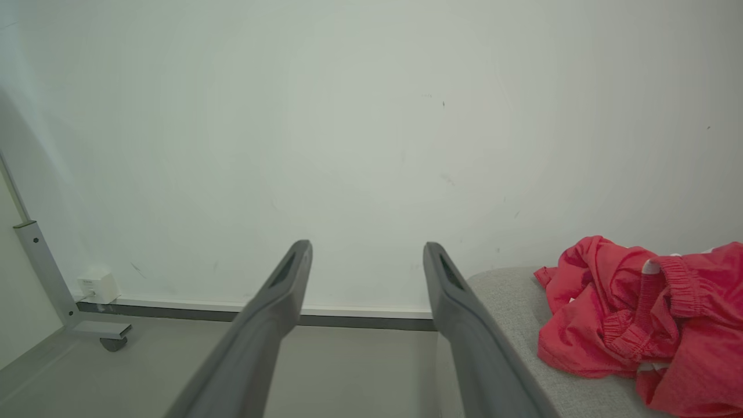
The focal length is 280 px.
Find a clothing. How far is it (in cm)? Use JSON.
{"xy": [648, 327], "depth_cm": 23.6}
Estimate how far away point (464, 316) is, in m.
0.076
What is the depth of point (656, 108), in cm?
53.6
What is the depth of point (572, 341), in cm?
26.5
